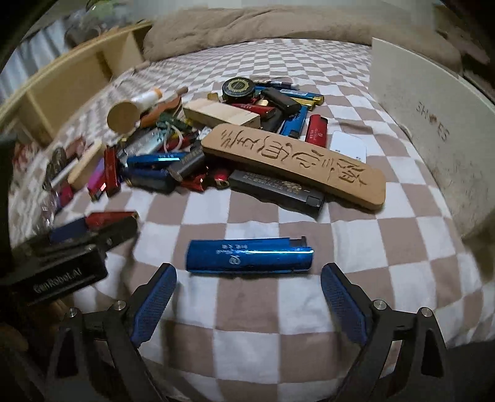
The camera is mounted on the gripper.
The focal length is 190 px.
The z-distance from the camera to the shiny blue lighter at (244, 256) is 11.1cm.
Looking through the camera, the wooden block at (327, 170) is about 13.7cm away.
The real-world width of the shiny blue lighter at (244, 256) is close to 2.1cm.
